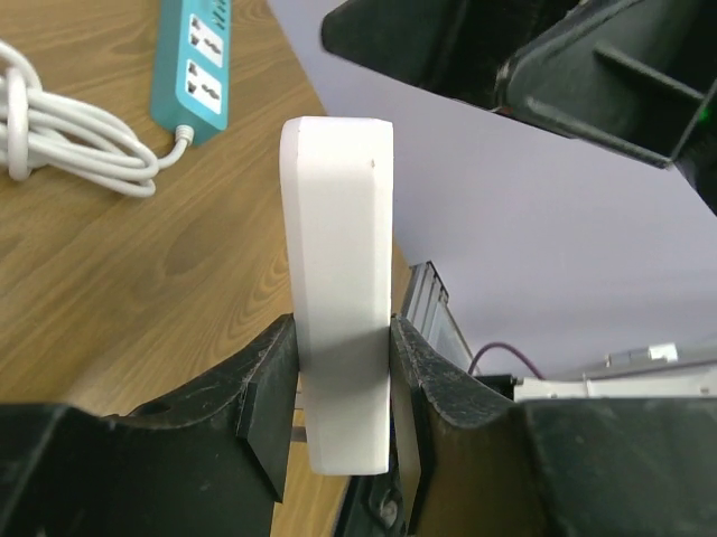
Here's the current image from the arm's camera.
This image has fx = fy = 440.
<question>Is the spot at column 251, row 69 farther from the camera than the spot at column 290, row 156? Return a boolean.</question>
<answer>True</answer>
<question>What distance is there between the spot at column 295, row 76 and the spot at column 692, row 30 in meters?</question>
<answer>0.472 metres</answer>
<question>Which is the closer of the two, the spot at column 514, row 124 or the spot at column 692, row 30?</question>
<answer>The spot at column 692, row 30</answer>
<question>Nearer to camera: the spot at column 421, row 270, or the spot at column 295, row 76?</question>
<answer>The spot at column 295, row 76</answer>
<question>What's the camera's distance to the spot at column 283, row 43 in meters?</question>
<answer>0.542 metres</answer>
<question>How far from the spot at column 251, row 69 is the spot at column 290, row 156 in meters?</question>
<answer>0.410 metres</answer>
<question>how far between the spot at column 514, row 124 and the spot at column 283, row 43
Use meters.</question>
<answer>0.315 metres</answer>
